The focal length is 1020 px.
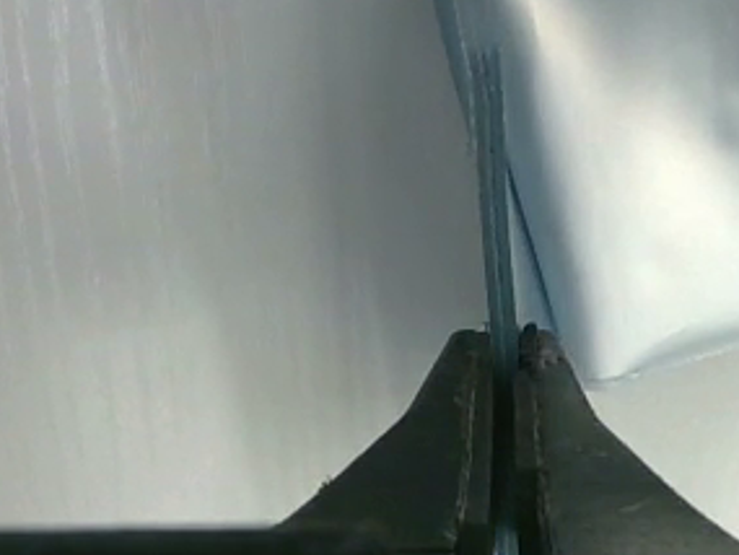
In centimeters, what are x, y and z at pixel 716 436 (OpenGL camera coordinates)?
(8.2, -3.8, -23.3)

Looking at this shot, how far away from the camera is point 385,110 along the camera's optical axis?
18.2cm

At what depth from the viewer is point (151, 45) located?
0.551 ft

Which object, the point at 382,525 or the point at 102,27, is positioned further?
the point at 102,27

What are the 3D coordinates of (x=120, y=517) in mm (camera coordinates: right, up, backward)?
(-45, -44, -196)

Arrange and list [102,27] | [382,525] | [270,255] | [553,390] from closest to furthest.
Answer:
[382,525] → [553,390] → [102,27] → [270,255]

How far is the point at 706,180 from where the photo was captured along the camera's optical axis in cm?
18.3

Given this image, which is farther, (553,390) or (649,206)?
(649,206)

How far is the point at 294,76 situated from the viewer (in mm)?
176

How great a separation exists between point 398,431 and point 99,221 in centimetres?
8.9

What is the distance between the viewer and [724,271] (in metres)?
0.19

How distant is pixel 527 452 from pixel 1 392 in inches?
4.49

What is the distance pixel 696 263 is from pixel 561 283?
0.03 meters

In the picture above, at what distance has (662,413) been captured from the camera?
226 mm

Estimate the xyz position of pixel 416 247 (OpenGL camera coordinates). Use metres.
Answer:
(0.009, 0.006, -0.194)

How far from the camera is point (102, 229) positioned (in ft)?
0.58

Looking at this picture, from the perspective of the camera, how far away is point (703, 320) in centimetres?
19.4

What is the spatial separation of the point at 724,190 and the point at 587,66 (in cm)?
3.8

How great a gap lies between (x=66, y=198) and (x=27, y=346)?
2.7cm

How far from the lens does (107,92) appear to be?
169mm

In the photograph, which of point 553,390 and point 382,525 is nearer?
point 382,525

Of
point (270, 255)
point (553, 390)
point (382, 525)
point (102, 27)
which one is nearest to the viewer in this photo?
point (382, 525)

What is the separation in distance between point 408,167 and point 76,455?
7.8 cm
